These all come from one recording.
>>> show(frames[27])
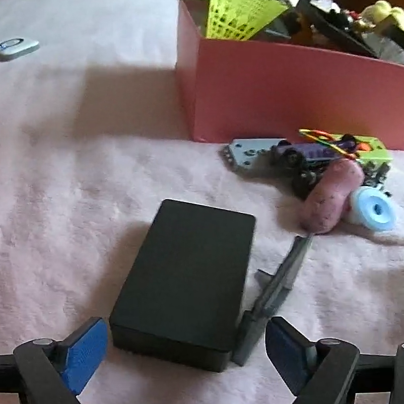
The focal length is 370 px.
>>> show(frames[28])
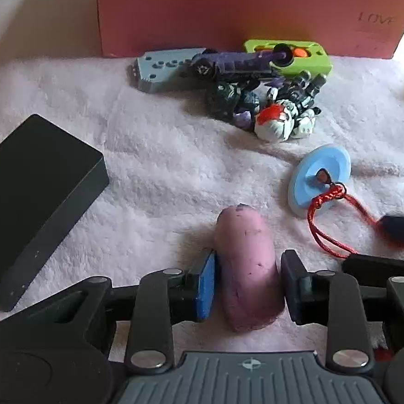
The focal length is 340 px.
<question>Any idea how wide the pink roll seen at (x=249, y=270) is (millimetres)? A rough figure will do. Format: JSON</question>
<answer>{"estimate_mm": 24}</answer>
